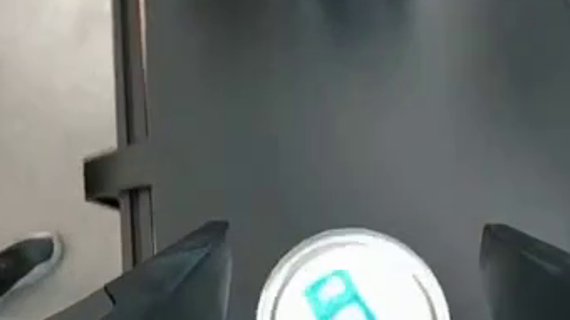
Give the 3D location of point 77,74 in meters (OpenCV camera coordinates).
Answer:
(-0.521, -0.216, 1.390)

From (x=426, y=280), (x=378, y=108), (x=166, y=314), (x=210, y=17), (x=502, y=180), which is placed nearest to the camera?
(x=166, y=314)

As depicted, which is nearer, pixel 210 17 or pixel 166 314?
pixel 166 314

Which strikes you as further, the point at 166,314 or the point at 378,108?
the point at 378,108

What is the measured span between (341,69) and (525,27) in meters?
0.107

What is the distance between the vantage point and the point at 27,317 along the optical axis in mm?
1254

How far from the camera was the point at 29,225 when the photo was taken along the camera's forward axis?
1.308 meters

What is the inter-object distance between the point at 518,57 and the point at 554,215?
8.9cm

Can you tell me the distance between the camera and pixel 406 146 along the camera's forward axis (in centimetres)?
29.8

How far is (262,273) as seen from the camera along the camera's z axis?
29.7 centimetres

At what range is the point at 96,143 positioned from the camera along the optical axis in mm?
1326

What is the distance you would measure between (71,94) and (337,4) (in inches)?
46.96

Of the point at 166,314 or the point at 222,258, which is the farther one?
the point at 222,258

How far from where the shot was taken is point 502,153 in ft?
0.939

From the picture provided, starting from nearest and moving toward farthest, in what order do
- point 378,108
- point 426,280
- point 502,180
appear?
point 426,280
point 502,180
point 378,108

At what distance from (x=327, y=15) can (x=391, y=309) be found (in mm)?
222

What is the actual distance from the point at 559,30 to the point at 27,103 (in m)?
1.369

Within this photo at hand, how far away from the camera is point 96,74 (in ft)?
4.519

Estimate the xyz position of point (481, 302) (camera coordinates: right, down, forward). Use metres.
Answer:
(0.099, 0.071, 0.270)

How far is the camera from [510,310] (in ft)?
0.303

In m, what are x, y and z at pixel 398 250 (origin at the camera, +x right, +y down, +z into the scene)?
(0.032, 0.025, 0.151)

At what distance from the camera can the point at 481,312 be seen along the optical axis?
0.269m

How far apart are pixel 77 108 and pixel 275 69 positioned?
1154 mm
